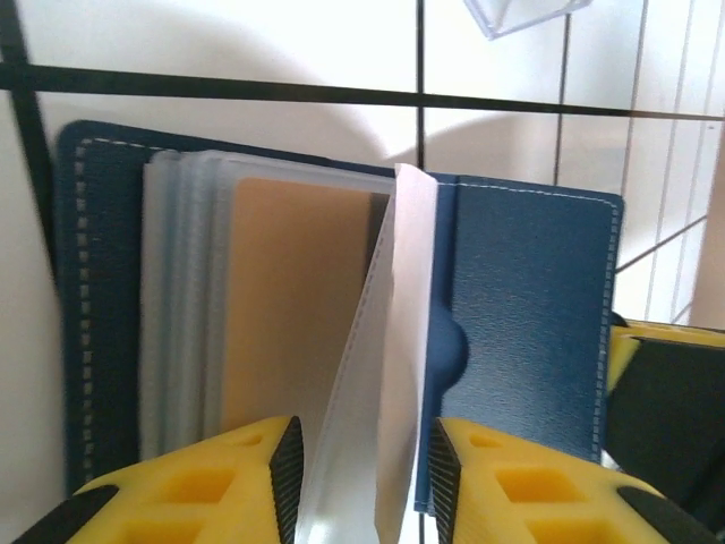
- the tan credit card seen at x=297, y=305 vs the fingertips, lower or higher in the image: Higher.
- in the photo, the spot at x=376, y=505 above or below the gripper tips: Below.
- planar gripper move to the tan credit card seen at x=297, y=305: Left 1.6 centimeters; up 1.9 centimeters.
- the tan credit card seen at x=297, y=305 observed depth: 10.5 centimeters.
